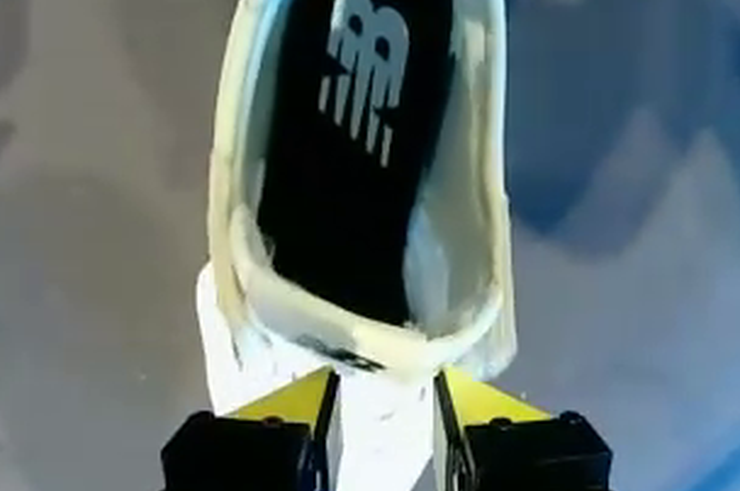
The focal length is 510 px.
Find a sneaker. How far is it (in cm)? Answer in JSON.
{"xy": [359, 198], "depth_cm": 17.9}
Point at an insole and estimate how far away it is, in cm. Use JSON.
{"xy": [368, 15], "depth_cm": 16.6}
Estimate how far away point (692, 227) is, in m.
0.255
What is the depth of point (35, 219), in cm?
20.6
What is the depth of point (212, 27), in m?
0.197
